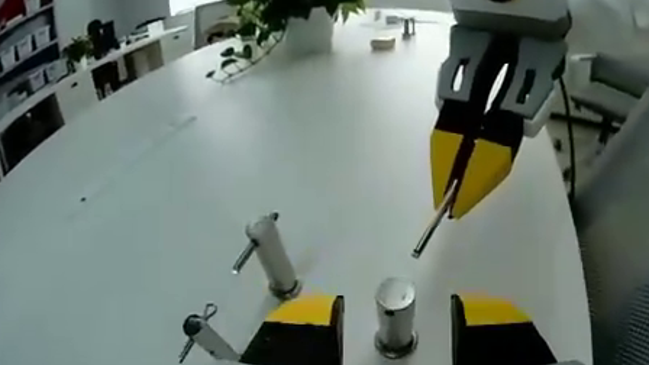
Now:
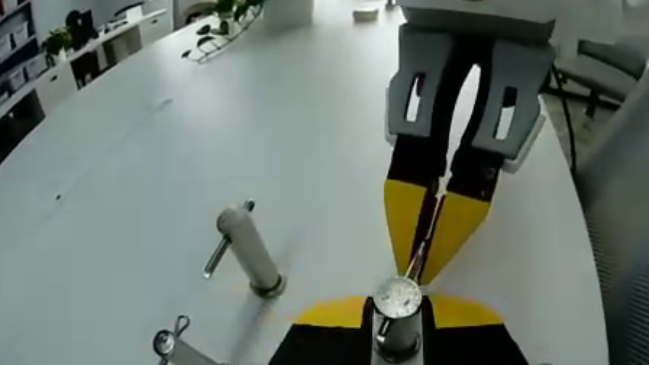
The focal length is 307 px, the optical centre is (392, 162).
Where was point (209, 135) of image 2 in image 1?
[233, 152]
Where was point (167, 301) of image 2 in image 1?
[190, 298]
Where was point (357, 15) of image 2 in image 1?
[374, 43]
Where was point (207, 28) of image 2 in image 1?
[231, 50]
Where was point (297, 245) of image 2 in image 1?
[315, 254]
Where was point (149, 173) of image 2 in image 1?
[176, 183]
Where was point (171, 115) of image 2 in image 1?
[195, 131]
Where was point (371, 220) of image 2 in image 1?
[382, 235]
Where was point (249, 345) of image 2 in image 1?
hidden
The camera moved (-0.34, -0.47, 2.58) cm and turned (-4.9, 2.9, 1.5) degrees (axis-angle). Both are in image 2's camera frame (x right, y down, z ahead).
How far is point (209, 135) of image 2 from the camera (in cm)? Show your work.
In image 1: (233, 152)
Lens distortion: too large to triangulate
Estimated depth: about 31.8 cm
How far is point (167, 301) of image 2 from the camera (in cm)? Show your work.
In image 1: (190, 298)
Lens distortion: too large to triangulate
Estimated depth: about 15.7 cm
